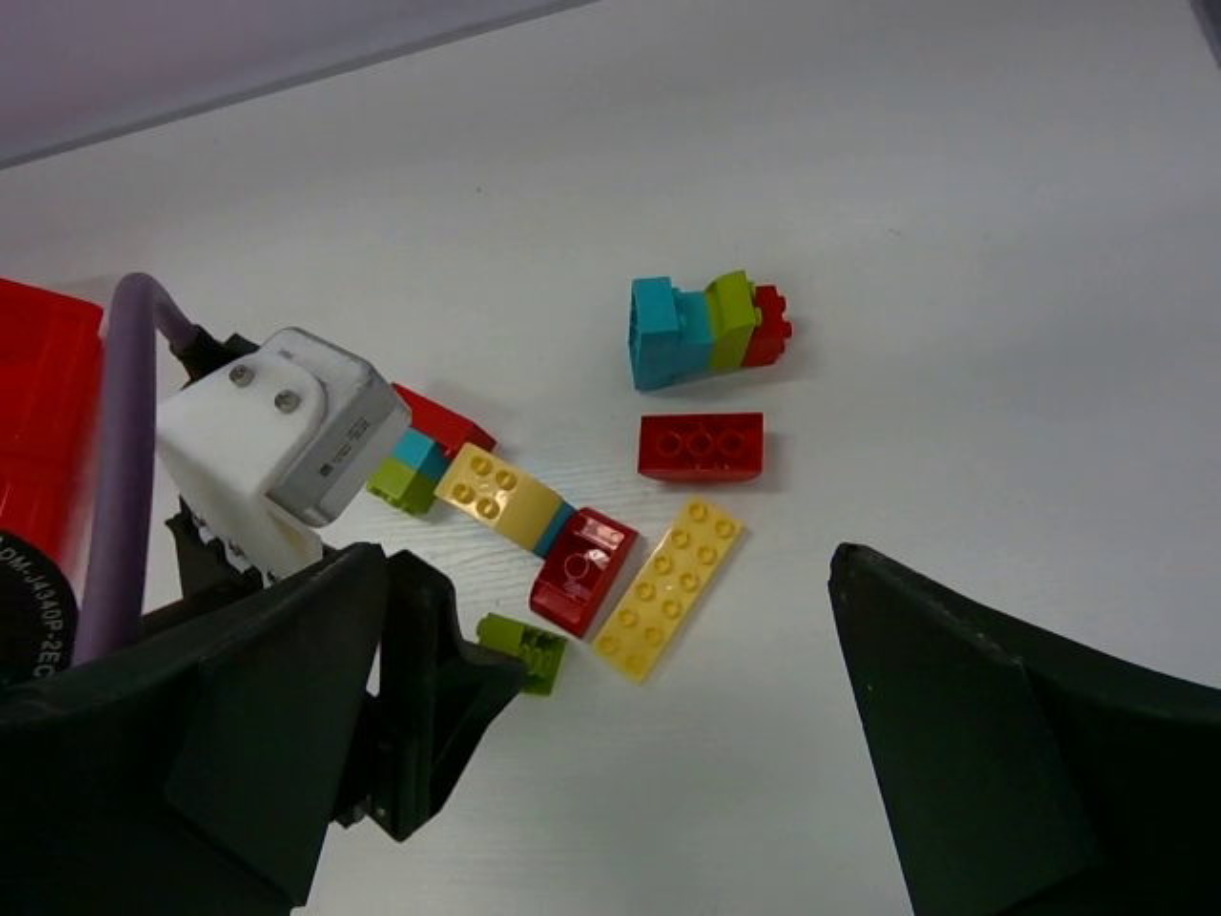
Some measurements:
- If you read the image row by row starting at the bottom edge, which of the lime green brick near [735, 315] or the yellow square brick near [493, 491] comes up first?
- the yellow square brick
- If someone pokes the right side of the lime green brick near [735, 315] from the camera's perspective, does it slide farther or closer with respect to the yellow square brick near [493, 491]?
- closer
